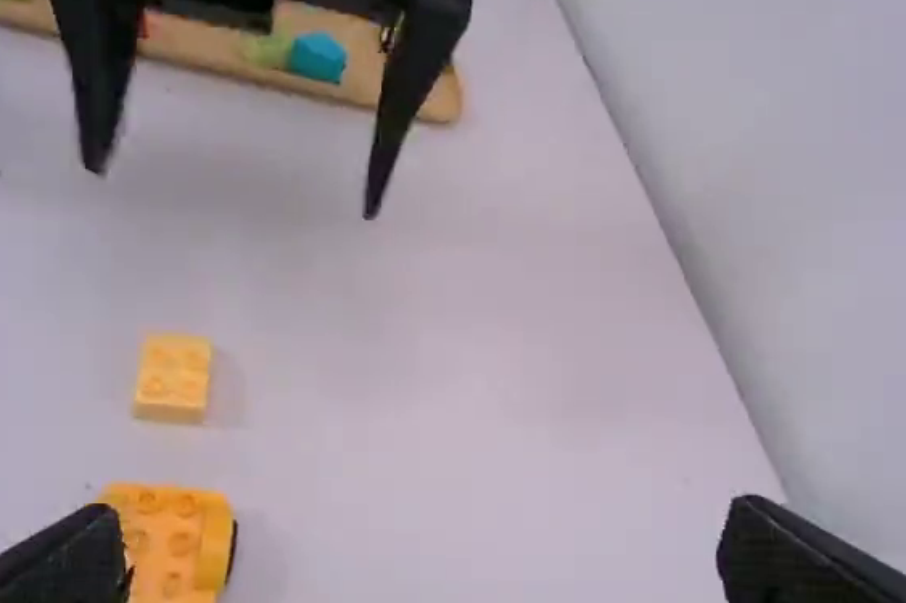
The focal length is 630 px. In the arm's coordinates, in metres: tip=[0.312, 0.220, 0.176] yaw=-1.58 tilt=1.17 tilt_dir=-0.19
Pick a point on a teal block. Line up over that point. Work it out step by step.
Teal block: pixel (317, 60)
Spot straight below the gripper: below the image
Gap right in the image ≈ -0.013 m
Gap up in the image ≈ 0.408 m
Image right, in the arm's axes = (cos(yaw), sin(yaw)) = (cos(-1.58), sin(-1.58)) = (-0.009, -1.000)
Image up, in the arm's axes = (-sin(yaw), cos(yaw)) = (1.000, -0.009)
Move = gap right × image right + gap up × image up = -0.013 × (-0.009, -1.000) + 0.408 × (1.000, -0.009) = (0.408, 0.009) m
New position = tip + move = (0.312, 0.220) + (0.408, 0.009) = (0.720, 0.229) m
Length of the move = √(0.408² + 0.009²) = 0.408 m
Lined up to begin with (within 0.02 m)? 0.408 ≥ 0.02, so no
